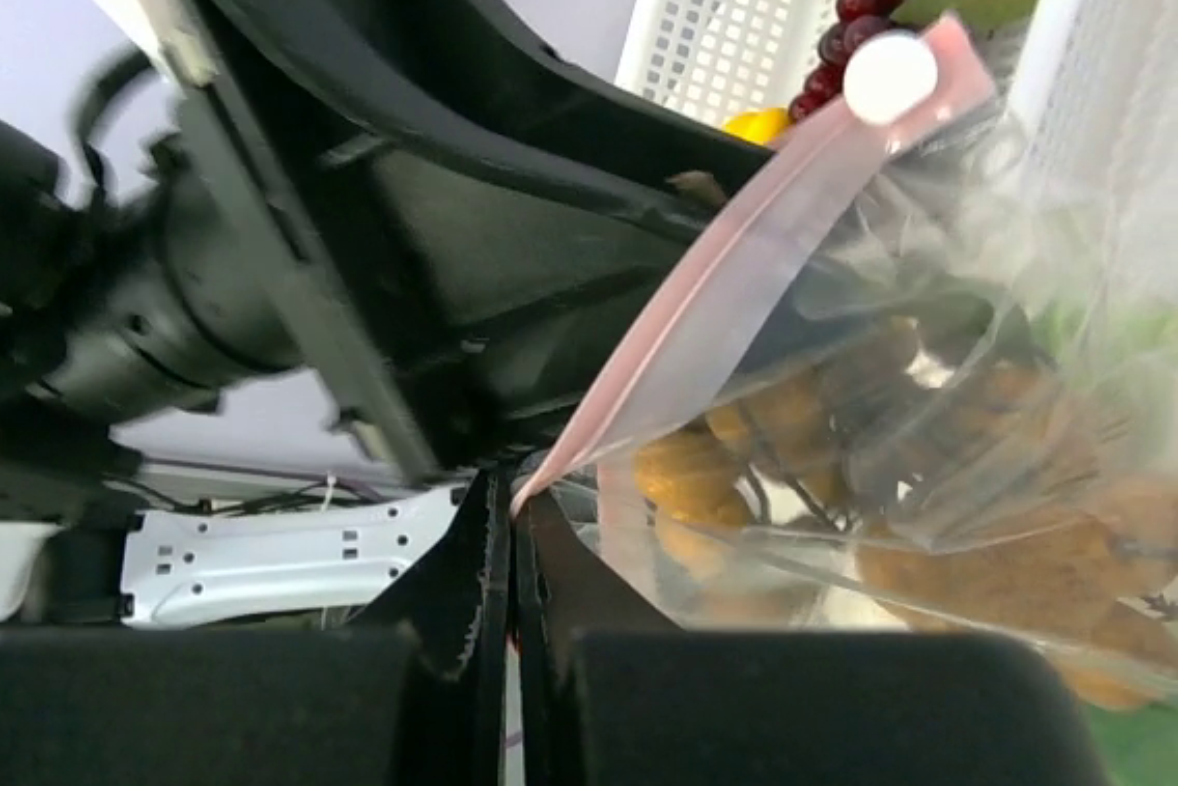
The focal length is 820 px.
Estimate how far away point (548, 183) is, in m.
0.135
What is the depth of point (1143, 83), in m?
0.339
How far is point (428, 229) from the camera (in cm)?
14.7
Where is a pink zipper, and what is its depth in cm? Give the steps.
Position in the image: (747, 270)
Edges: (547, 487), (965, 31)
Apparent size = sqrt((965 - 547)**2 + (487 - 31)**2) = 619 px
True size ~ 9.9 cm
Depth = focal length * true size / apparent size = 820 * 9.9 / 619 = 13.1 cm
